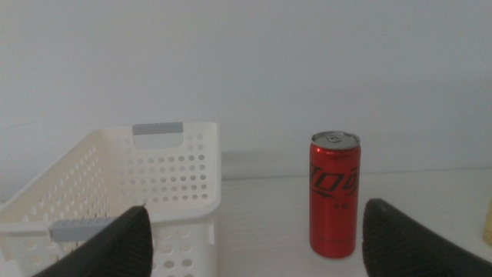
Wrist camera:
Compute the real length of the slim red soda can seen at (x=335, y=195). Roughly 15.8 cm
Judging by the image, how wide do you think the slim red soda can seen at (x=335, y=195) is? Roughly 5.5 cm
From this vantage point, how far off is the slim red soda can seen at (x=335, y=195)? Roughly 39.5 cm
